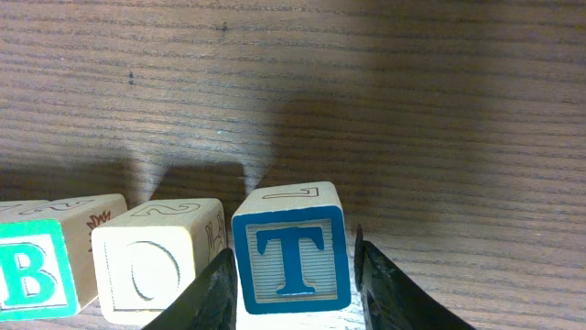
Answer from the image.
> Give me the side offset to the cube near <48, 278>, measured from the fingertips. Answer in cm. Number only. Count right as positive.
-7.1
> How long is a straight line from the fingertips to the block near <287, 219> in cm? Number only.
2.5
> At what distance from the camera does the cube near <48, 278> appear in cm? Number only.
8.6
